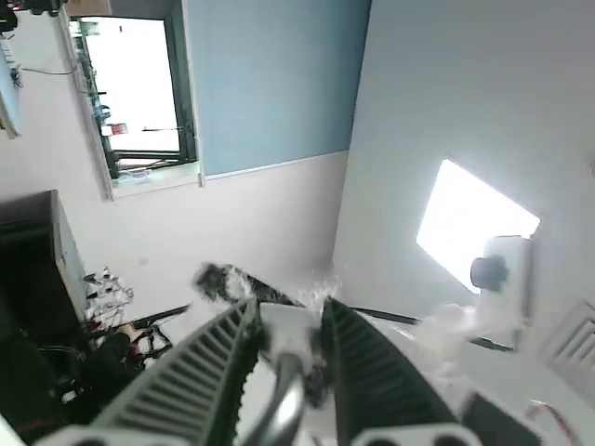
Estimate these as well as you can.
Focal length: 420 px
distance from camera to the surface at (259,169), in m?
2.585
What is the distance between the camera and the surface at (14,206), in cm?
207.8
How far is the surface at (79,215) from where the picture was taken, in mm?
2253
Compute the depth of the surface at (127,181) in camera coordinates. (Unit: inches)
89.7
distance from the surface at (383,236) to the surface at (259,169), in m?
0.881
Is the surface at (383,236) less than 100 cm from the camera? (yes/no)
no
